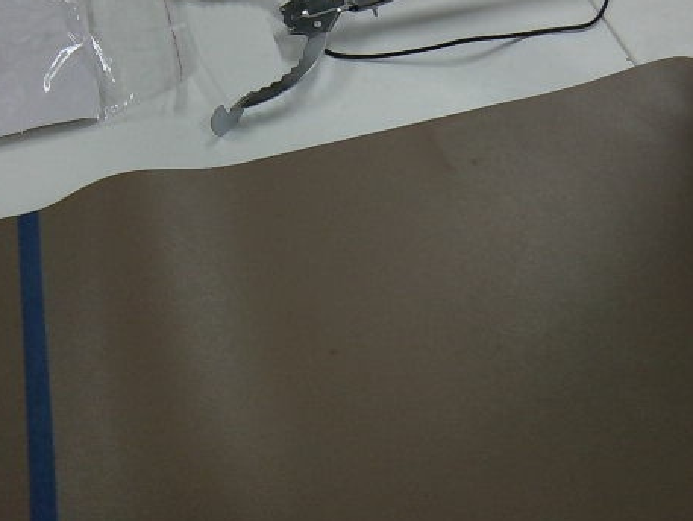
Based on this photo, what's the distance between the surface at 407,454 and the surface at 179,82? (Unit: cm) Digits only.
37.3
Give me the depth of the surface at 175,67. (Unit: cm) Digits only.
55.5
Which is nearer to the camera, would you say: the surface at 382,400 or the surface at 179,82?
surface at 382,400
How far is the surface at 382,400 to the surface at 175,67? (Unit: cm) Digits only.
36.6
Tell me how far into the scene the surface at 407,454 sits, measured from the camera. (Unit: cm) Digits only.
27.4
